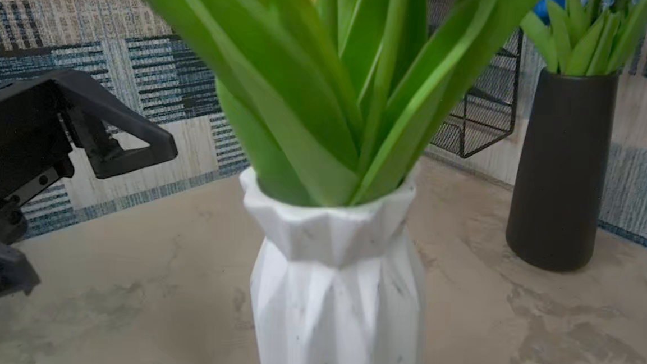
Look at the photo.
Prompt: which way does the black vase at 551,230 need to move to get to the ribbed white vase at 338,288? left or right?
Response: left

Prompt: Would carrying the ribbed white vase at 338,288 to the black vase at 551,230 move it farther from the camera or closer to the camera?
Response: farther

